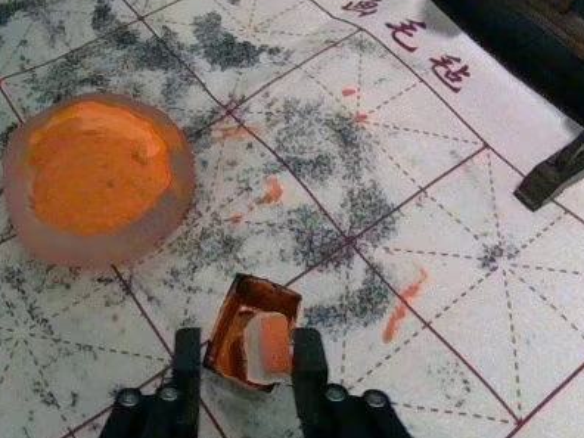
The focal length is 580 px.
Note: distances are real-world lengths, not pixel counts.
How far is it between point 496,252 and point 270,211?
0.350 ft

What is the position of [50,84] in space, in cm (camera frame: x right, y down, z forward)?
(-14.1, -7.8, 32.1)

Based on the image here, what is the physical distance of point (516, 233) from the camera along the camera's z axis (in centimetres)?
29.3

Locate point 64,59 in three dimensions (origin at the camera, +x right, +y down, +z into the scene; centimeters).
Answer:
(-13.8, -9.6, 33.1)

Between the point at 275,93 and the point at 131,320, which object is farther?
the point at 275,93

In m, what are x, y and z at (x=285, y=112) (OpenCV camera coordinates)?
(-0.004, -0.058, 0.315)

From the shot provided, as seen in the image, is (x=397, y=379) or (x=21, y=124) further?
(x=21, y=124)

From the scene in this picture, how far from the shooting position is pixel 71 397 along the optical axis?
23.7cm

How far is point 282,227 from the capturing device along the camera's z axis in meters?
0.281

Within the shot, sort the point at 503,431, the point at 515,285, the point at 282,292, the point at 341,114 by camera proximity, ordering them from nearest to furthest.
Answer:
1. the point at 282,292
2. the point at 503,431
3. the point at 515,285
4. the point at 341,114

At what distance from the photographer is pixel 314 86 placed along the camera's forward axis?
0.324m

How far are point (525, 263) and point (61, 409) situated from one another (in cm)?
21.5

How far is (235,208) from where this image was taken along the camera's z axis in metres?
0.285

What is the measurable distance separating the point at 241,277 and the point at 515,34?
9.77 inches

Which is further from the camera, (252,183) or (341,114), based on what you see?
(341,114)

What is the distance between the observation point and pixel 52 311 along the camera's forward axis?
0.837 feet

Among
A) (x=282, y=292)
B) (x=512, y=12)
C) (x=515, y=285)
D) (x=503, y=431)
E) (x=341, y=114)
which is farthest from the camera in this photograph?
(x=512, y=12)

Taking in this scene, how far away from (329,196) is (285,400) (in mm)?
99

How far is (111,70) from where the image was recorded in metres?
0.330

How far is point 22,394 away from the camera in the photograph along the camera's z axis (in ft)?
0.774

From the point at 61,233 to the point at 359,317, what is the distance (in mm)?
139

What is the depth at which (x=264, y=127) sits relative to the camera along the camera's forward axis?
31.1cm

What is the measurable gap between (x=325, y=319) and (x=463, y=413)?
65 millimetres
